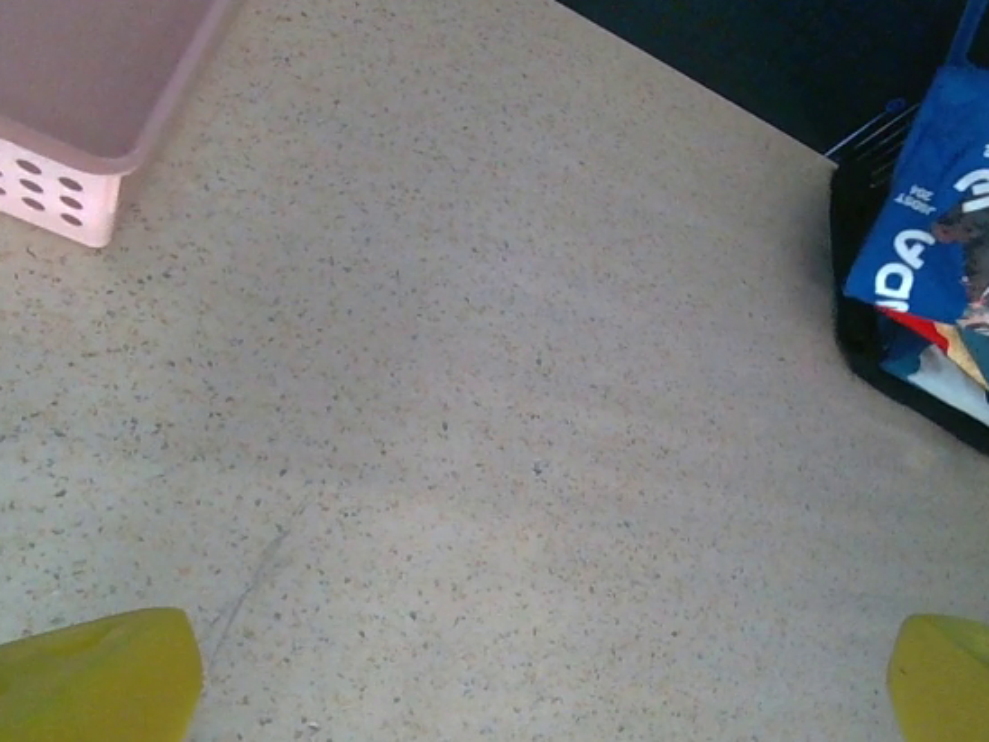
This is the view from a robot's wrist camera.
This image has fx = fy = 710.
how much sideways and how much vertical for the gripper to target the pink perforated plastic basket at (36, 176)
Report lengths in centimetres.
left: 20.3, up: 2.3
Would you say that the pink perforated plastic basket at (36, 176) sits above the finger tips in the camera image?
yes
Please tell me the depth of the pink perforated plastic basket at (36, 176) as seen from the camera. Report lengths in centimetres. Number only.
27.7
